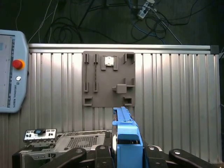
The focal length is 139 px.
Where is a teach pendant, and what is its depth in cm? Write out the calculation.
Location: (10, 70)
Edges: (14, 31), (14, 112)
Apparent size = 112 − 31 = 81 px
Physical size ≈ 29.3 cm
Depth = focal length × physical size ÷ apparent size = 139 × 29.3 ÷ 81 = 50.3 cm
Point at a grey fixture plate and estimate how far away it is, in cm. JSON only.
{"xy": [109, 79], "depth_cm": 54.1}
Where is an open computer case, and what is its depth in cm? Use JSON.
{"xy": [75, 141], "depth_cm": 42.9}
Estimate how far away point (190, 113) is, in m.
0.569
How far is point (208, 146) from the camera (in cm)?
57.0
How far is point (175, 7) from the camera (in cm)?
143.8
